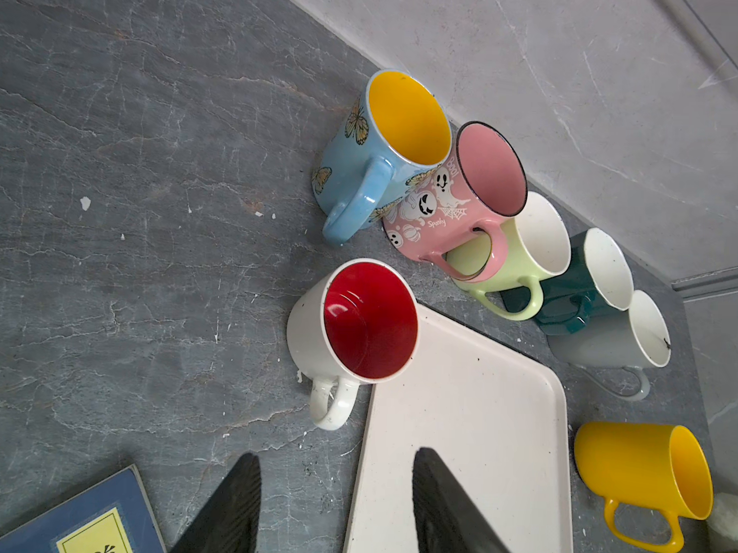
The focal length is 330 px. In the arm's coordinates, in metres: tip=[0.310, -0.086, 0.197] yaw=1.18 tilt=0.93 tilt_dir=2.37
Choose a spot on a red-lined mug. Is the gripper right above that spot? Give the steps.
Red-lined mug: pixel (370, 321)
Where the gripper would land: (228, 443)
Gap right in the image ≈ 0.110 m
Gap up in the image ≈ 0.094 m
Image right, in the arm's axes = (cos(yaw), sin(yaw)) = (cos(1.18), sin(1.18)) = (0.381, 0.925)
Image up, in the arm's axes = (-sin(yaw), cos(yaw)) = (-0.925, 0.381)
Move = gap right × image right + gap up × image up = 0.110 × (0.381, 0.925) + 0.094 × (-0.925, 0.381) = (-0.045, 0.138) m
Goal = tip + move = (0.310, -0.086) + (-0.045, 0.138) = (0.265, 0.052) m
Length of the move = √((-0.045)² + 0.138²) = 0.145 m
Lined up (within 0.02 m)? 0.145 ≥ 0.02, so no
